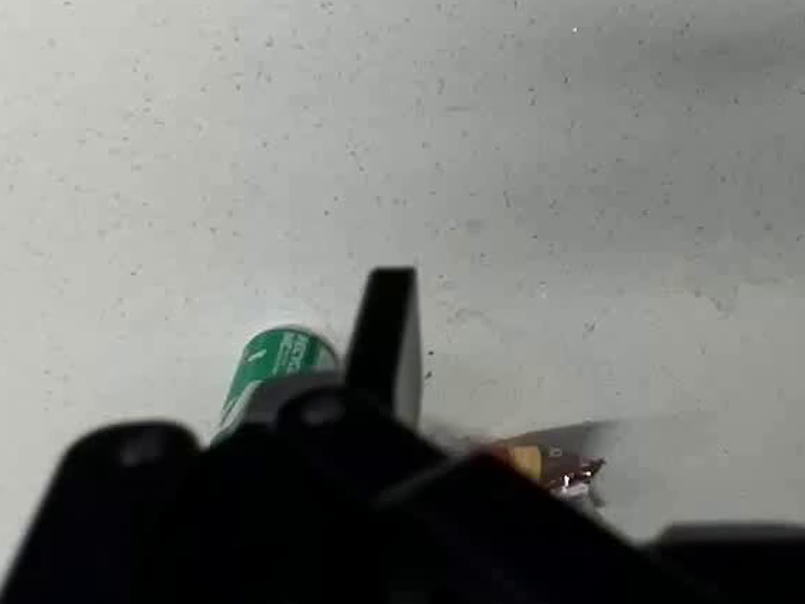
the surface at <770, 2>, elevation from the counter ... 0.0 cm
